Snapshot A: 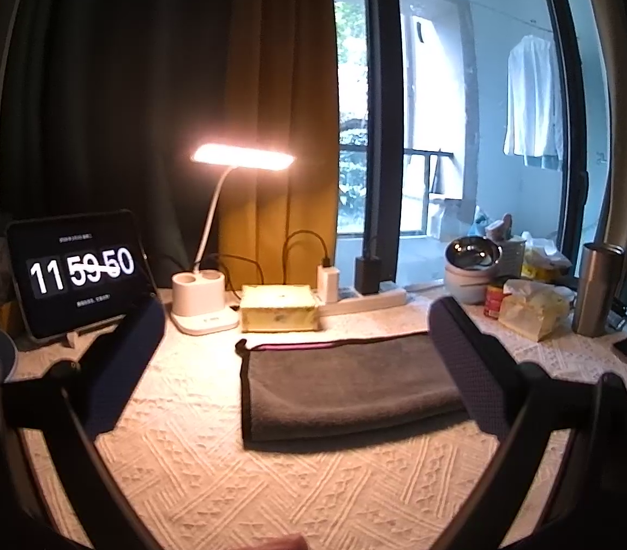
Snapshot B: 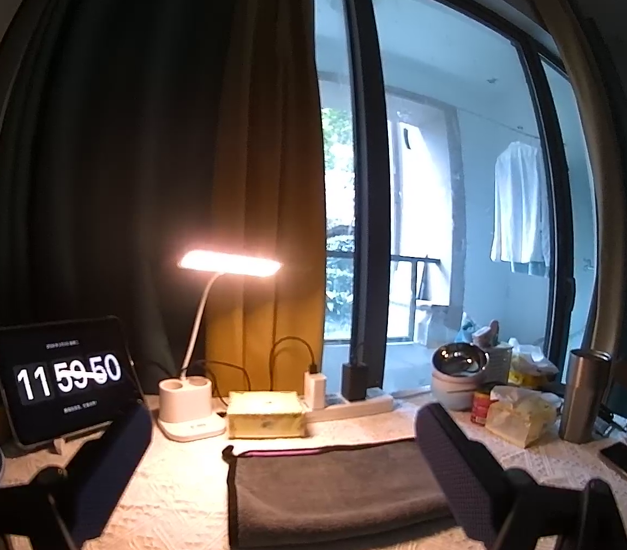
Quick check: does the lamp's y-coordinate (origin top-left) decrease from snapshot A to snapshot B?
No
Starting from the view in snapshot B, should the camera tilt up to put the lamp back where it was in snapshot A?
No
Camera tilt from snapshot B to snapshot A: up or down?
Down
